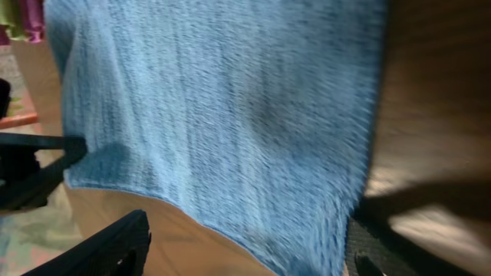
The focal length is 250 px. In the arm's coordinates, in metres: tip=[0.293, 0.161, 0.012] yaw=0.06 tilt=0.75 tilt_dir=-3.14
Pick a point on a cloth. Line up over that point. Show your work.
Cloth: pixel (220, 88)
Spot straight below the gripper: (283, 197)
Error right in the image ~ -0.039 m
Error up in the image ~ 0.044 m
Image right, in the arm's axes = (cos(yaw), sin(yaw)) = (cos(0.06), sin(0.06)) = (0.998, 0.060)
Image up, in the arm's axes = (-sin(yaw), cos(yaw)) = (-0.060, 0.998)
Move = error right * image right + error up * image up = -0.039 * (0.998, 0.060) + 0.044 * (-0.060, 0.998) = (-0.042, 0.042) m
Goal = tip + move = (0.293, 0.161) + (-0.042, 0.042) = (0.251, 0.203) m
Distance to move = sqrt((-0.042)**2 + 0.042**2) = 0.059 m
Lined up before the move (within 0.02 m)? 0.059 >= 0.02, so no
